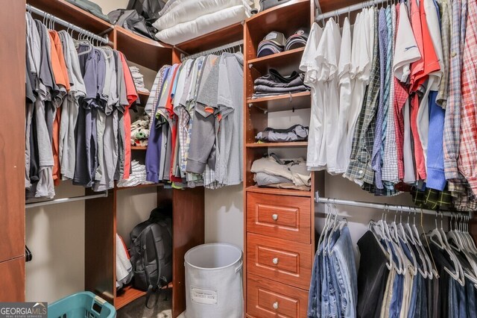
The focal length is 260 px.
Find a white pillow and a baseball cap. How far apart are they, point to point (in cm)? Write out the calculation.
White pillow: pixel (202, 25), depth ≈ 168.0 cm
Baseball cap: pixel (271, 44), depth ≈ 157.2 cm
Offset in the image plane ≈ 46.3 cm
Depth offset = 168.0 − 157.2 = 10.8 cm
Total distance = √(offset in the image plane² + depth offset²) = √(46.3² + 10.8²) = 47.5 cm
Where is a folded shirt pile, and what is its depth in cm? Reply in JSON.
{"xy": [282, 173], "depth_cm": 157.2}
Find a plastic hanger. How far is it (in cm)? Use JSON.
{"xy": [417, 247], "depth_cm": 120.4}
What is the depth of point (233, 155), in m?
1.653
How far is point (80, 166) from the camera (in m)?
1.433
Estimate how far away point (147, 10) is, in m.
1.975
